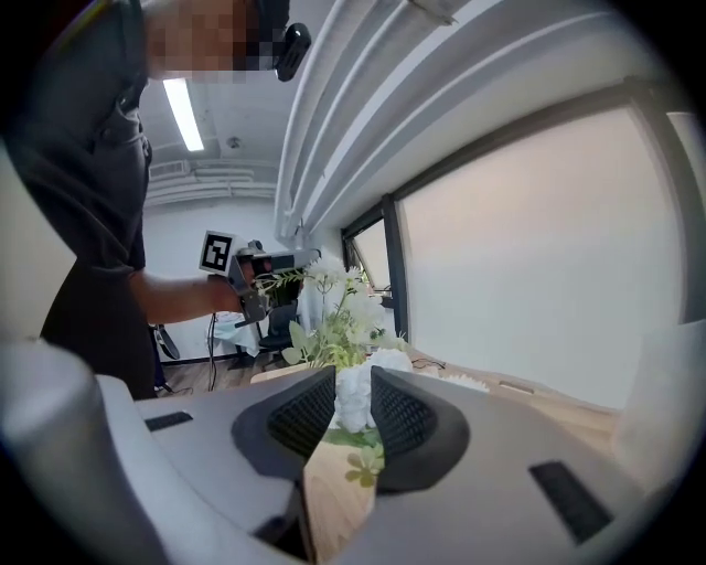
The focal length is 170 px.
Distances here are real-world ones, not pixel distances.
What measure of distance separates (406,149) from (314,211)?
134.9 cm

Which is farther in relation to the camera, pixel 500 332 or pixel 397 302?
pixel 397 302

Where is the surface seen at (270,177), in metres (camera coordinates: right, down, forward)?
(-1.272, -1.687, 2.164)

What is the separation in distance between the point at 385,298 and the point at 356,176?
1.024 m

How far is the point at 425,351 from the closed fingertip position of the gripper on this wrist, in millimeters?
1301

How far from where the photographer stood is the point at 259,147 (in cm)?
169.5

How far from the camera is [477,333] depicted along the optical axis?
82.0 cm

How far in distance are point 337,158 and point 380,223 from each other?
670mm

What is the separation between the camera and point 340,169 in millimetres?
1148

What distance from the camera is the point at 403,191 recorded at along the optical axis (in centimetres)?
109.6

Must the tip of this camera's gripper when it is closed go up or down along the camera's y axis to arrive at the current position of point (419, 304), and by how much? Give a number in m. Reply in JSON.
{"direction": "down", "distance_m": 0.078}

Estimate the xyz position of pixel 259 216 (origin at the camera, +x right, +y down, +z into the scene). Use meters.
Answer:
(-1.553, -1.156, 2.456)

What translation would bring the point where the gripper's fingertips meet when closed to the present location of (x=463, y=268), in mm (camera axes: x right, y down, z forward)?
(643, -155, 755)

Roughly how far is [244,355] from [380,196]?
274.5cm

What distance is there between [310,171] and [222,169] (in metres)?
1.934

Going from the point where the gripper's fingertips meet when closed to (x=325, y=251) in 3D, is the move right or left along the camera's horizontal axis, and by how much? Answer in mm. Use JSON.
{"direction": "left", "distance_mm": 318}

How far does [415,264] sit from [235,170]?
274.2 cm

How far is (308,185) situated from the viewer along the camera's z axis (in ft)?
4.155

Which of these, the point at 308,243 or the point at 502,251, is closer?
the point at 502,251

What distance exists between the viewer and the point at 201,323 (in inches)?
81.65

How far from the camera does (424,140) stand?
24.57 inches

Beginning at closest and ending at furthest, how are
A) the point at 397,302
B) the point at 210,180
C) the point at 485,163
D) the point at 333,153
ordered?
the point at 485,163, the point at 333,153, the point at 397,302, the point at 210,180

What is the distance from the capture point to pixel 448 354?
100.8 cm

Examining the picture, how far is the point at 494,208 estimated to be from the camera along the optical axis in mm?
644

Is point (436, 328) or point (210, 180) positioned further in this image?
point (210, 180)

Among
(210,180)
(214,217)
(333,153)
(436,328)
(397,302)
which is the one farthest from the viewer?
(214,217)

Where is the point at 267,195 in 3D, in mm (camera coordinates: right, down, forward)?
(-1347, -1423, 2278)
